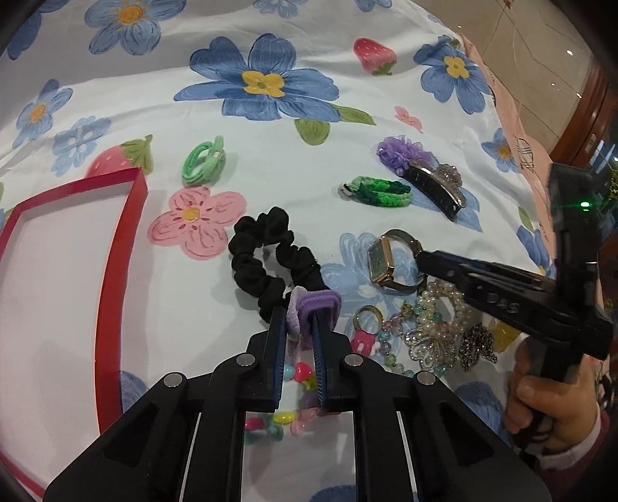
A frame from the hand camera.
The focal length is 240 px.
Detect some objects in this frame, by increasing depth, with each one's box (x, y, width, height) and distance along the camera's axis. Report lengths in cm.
- colorful bead bracelet: [244, 361, 82, 83], 10.7 cm
- purple scrunchie: [287, 286, 54, 60], 11.7 cm
- black scrunchie: [228, 207, 100, 115], 14.2 cm
- wristwatch: [367, 229, 60, 64], 17.5 cm
- green hair tie: [182, 136, 43, 51], 20.1 cm
- green hair tie: [341, 176, 71, 31], 22.1 cm
- black hair clip: [404, 161, 63, 60], 24.7 cm

